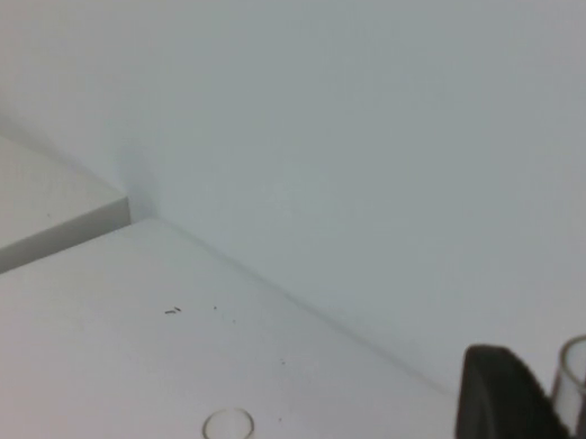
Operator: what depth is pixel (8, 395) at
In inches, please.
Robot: about 18.4 inches
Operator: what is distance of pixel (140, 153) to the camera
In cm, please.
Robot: about 67.9 centimetres
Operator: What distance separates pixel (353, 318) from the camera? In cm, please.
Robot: about 52.9 centimetres
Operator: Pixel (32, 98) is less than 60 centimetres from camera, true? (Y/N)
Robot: N
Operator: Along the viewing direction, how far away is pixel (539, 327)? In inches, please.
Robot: about 16.1 inches
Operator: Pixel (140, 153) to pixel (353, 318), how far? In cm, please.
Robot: about 28.9 centimetres
